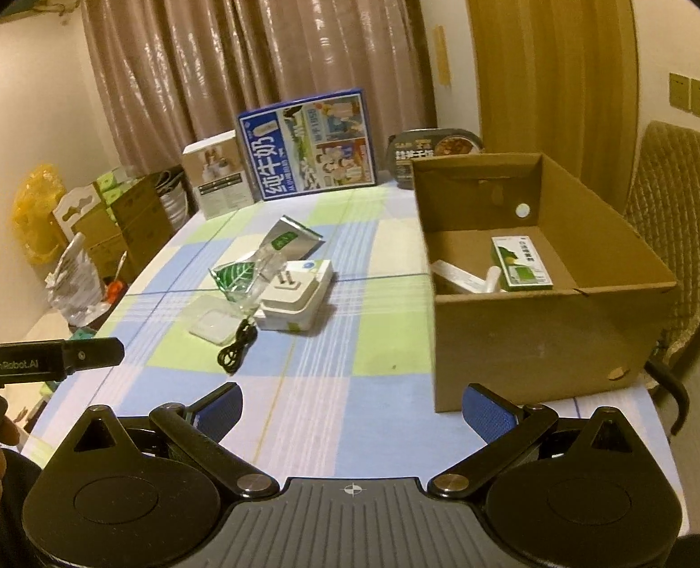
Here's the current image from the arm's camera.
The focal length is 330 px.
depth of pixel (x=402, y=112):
140.7 cm.
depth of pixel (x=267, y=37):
123.6 cm.
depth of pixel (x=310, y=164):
72.7 cm.
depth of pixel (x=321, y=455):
26.6 cm.
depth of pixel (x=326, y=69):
134.3 cm.
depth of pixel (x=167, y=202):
149.1 cm.
